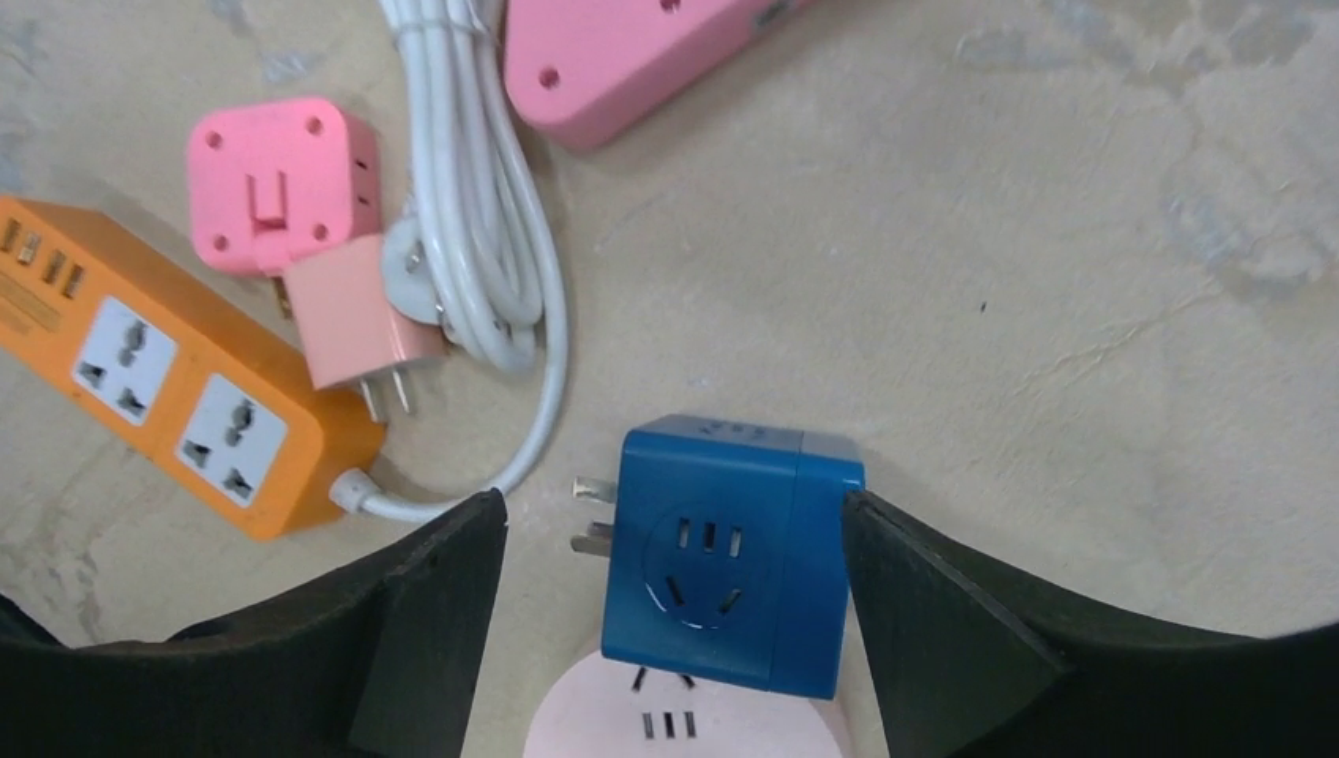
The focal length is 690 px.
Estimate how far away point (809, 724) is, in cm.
19.4
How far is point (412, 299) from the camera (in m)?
0.209
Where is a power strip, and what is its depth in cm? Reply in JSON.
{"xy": [141, 346], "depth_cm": 23.1}
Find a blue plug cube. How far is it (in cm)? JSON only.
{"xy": [727, 564], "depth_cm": 16.4}
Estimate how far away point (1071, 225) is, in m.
0.201
